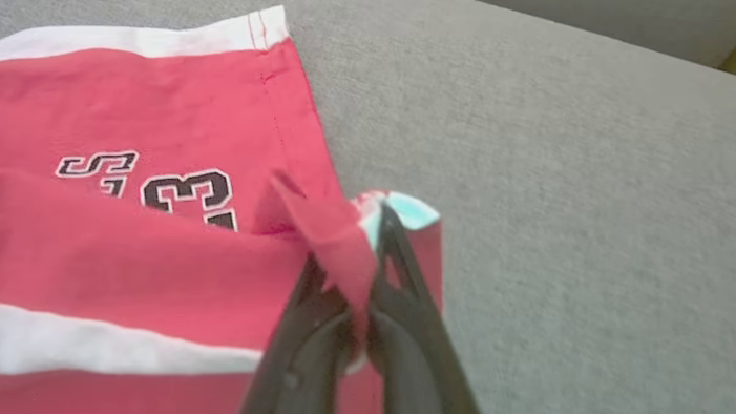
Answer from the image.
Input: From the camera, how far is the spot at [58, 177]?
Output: approximately 18.3 centimetres
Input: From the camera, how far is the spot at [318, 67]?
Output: approximately 23.3 centimetres
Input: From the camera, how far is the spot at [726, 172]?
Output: approximately 23.2 centimetres
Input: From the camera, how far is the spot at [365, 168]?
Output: approximately 21.2 centimetres
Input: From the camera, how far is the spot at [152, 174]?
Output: approximately 18.9 centimetres
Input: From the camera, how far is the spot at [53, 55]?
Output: approximately 21.0 centimetres
